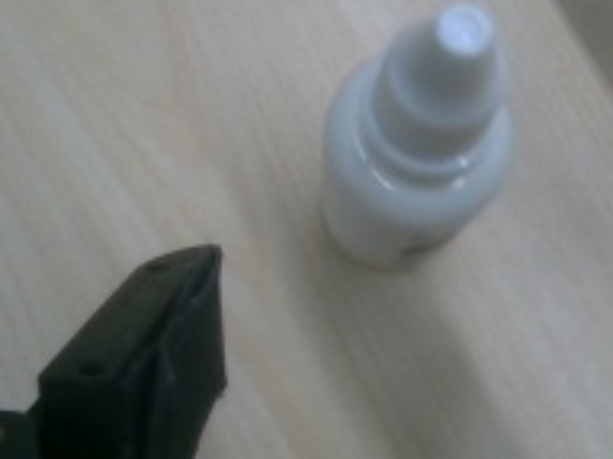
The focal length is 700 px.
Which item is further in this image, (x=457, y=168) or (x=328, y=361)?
(x=328, y=361)

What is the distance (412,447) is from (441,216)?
59 mm

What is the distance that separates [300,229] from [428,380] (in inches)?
1.73

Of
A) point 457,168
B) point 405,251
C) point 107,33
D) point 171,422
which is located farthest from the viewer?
point 107,33

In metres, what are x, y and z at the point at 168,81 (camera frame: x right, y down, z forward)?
(-0.031, -0.034, 0.164)

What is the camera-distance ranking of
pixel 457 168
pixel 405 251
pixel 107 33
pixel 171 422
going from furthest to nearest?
pixel 107 33
pixel 405 251
pixel 457 168
pixel 171 422

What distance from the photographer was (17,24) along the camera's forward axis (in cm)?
16.7

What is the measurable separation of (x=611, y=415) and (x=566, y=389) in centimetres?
1.2

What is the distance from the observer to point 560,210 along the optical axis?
0.158 metres

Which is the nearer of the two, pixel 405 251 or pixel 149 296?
pixel 149 296

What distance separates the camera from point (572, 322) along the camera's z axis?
0.501 feet

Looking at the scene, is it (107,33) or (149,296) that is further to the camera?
(107,33)

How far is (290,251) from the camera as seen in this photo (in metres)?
0.157

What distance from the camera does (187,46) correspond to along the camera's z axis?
0.544 feet

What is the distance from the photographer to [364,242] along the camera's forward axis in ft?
0.458

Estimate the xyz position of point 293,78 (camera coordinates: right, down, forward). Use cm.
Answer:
(-0.2, -3.5, 16.4)

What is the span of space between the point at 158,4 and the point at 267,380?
9.1 cm

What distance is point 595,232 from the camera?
0.514 ft

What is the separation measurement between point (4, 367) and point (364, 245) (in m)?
0.080

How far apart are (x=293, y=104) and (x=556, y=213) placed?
0.066 m

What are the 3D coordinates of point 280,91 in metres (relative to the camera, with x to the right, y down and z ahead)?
(-0.005, -0.032, 0.164)

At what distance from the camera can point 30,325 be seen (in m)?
0.154

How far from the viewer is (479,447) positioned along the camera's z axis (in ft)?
0.485
